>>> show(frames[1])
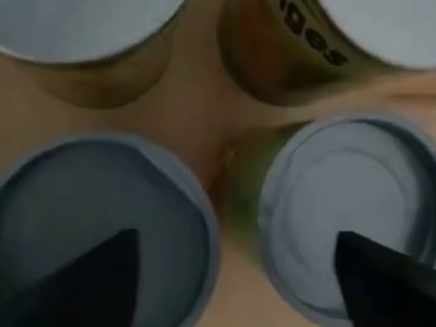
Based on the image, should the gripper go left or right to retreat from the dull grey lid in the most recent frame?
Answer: left
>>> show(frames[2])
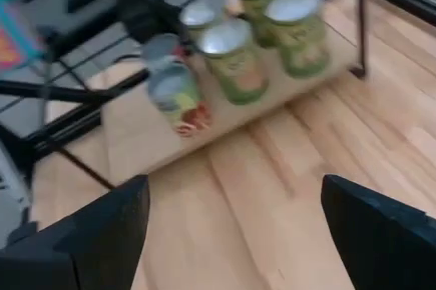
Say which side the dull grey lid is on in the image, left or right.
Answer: right
